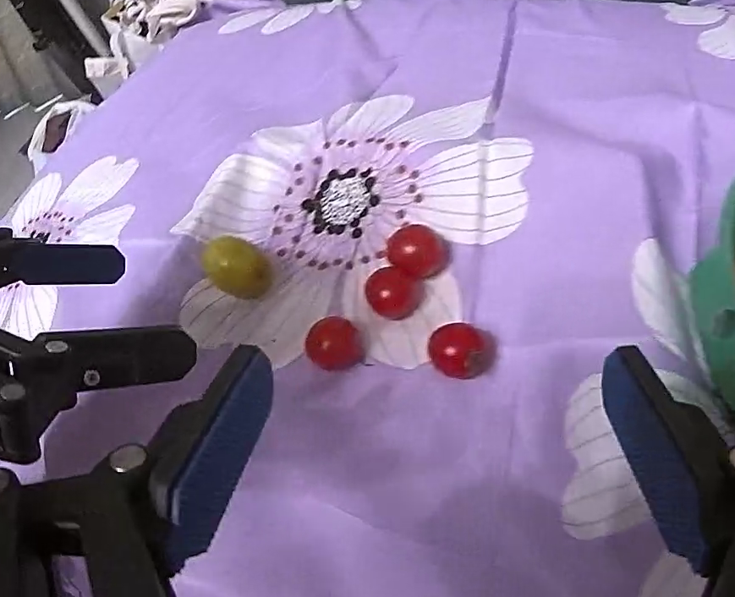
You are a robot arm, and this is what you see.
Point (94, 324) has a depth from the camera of 325 mm.
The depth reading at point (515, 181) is 295 mm.
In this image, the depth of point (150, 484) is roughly 78 mm.
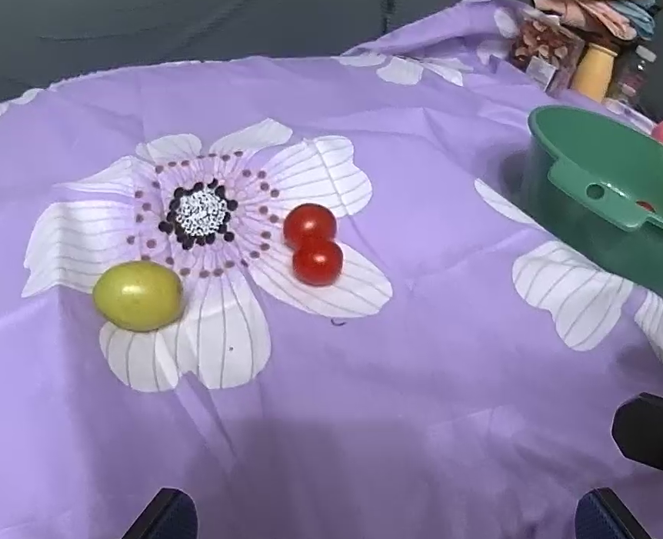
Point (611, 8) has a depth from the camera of 708 mm.
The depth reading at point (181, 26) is 576 mm.
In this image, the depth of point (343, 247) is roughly 301 mm.
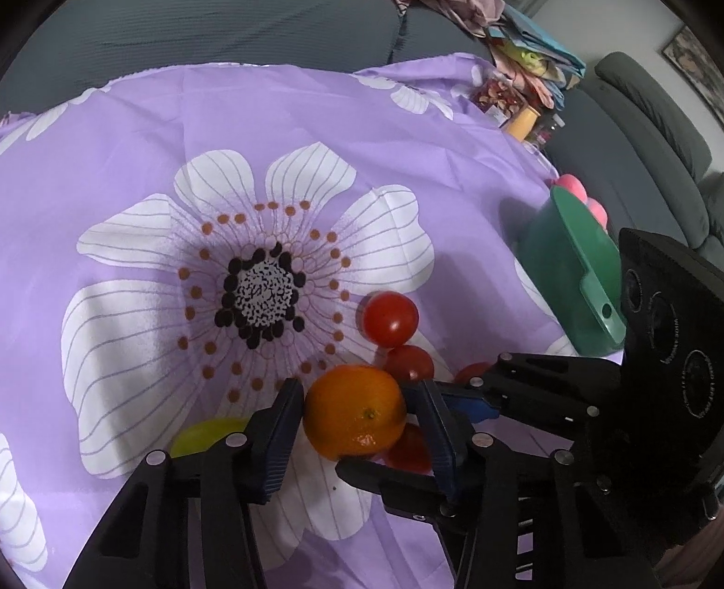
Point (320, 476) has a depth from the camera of 118 mm.
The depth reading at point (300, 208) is 152 mm.
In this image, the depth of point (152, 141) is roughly 152 mm.
